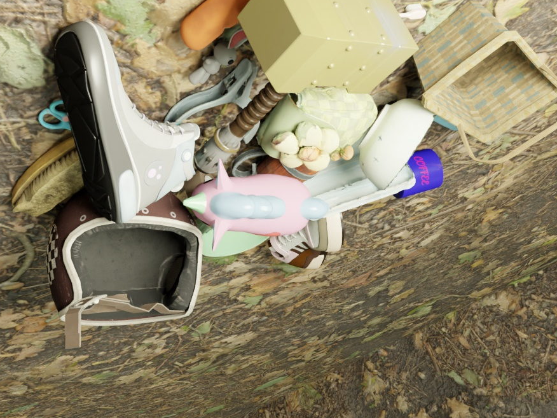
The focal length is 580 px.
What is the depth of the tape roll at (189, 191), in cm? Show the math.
Edges: (209, 175), (200, 229)
Actual span ≈ 8.8 cm
Apparent span = √((209 − 200)² + (229 − 175)²) = 55 px
Depth = focal length × actual span ÷ apparent span = 580 × 8.8 ÷ 55 = 92.8 cm
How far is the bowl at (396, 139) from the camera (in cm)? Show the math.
Edges: (419, 100), (367, 178)
Actual span ≈ 14.6 cm
Apparent span = √((419 − 367)² + (178 − 100)²) = 94 px
Depth = focal length × actual span ÷ apparent span = 580 × 14.6 ÷ 94 = 90.1 cm
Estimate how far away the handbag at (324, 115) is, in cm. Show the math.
Edges: (262, 122), (371, 125)
Actual span ≈ 15.9 cm
Apparent span = √((371 − 262)² + (125 − 122)²) = 109 px
Depth = focal length × actual span ÷ apparent span = 580 × 15.9 ÷ 109 = 84.6 cm
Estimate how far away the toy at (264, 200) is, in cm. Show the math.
Edges: (183, 204), (328, 205)
Actual span ≈ 20.7 cm
Apparent span = √((328 − 183)² + (205 − 204)²) = 145 px
Depth = focal length × actual span ÷ apparent span = 580 × 20.7 ÷ 145 = 82.8 cm
